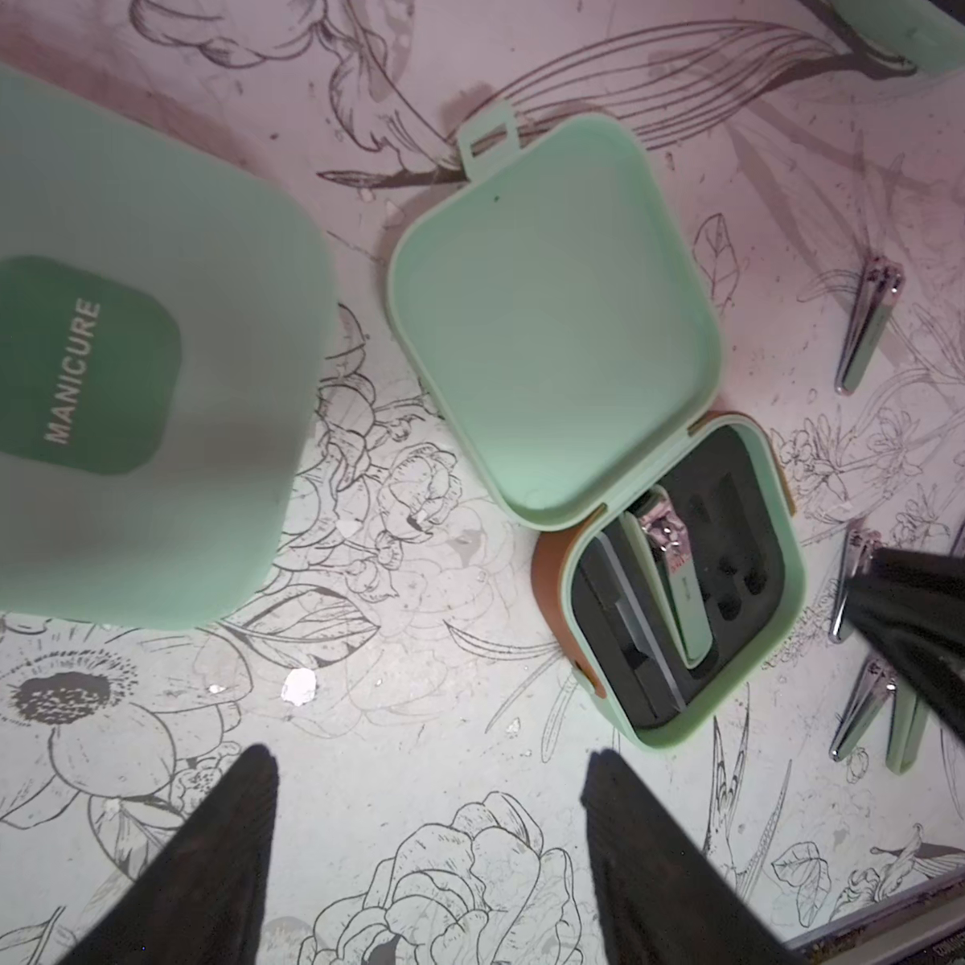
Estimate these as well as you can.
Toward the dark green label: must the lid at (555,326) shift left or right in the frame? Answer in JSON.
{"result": "left"}
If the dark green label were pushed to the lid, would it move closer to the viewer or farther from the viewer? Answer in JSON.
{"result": "farther"}
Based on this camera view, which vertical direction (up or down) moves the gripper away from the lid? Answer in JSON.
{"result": "down"}
